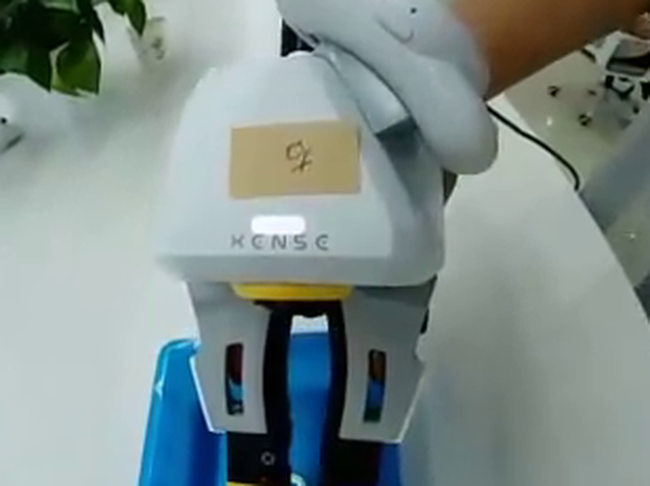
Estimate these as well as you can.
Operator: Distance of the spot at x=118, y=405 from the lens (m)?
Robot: Estimated at 0.255m.
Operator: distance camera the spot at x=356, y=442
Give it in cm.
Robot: Looks like 14.8cm.
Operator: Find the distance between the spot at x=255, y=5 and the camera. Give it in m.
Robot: 0.958m or so.
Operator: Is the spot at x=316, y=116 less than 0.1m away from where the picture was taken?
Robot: Yes.
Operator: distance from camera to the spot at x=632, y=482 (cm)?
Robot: Approximately 19.7cm.
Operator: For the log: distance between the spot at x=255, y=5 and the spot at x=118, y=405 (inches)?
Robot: It comes to 38.6in.
